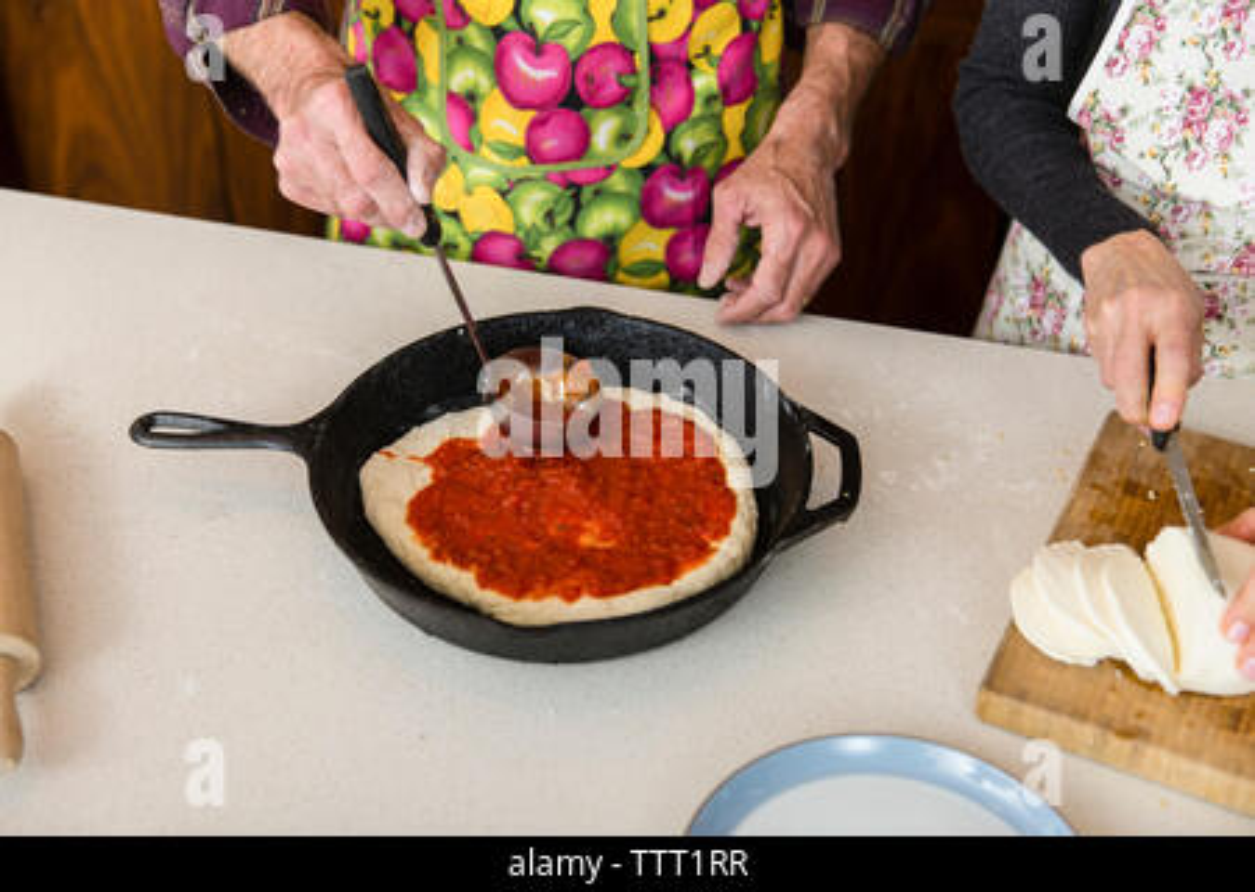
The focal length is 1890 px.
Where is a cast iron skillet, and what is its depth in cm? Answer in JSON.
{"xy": [444, 391], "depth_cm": 129.5}
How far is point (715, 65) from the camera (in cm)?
142.8
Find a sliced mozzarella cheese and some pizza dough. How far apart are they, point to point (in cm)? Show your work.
Sliced mozzarella cheese: at (1136, 617), depth ≈ 109.4 cm
Pizza dough: at (511, 609), depth ≈ 113.1 cm
Gap across the image ≈ 36.4 cm
Depth gap = 113.1 - 109.4 = 3.7 cm
Straight-line distance = sqrt(gap across the image^2 + depth gap^2) = sqrt(36.4^2 + 3.7^2) = 36.6 cm
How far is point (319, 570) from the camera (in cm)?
118.0
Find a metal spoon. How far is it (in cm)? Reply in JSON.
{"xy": [525, 355], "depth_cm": 125.1}
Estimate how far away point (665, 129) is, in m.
1.44
